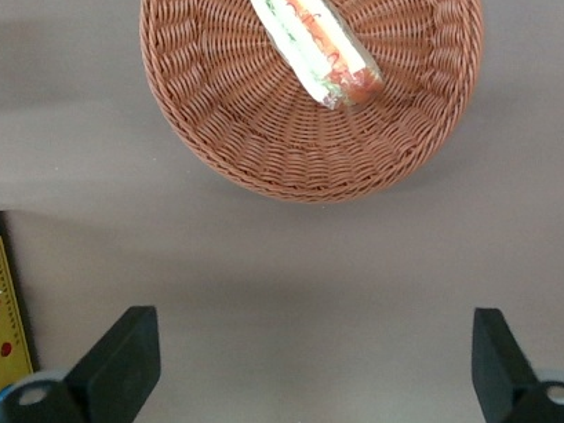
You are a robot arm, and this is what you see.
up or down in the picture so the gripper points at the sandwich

up

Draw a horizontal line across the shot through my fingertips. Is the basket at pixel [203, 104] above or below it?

above

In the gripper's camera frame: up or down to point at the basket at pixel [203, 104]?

up

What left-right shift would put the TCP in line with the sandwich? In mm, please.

22 to the left

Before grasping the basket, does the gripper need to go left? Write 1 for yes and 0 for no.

1

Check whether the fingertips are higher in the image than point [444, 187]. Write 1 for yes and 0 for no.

0

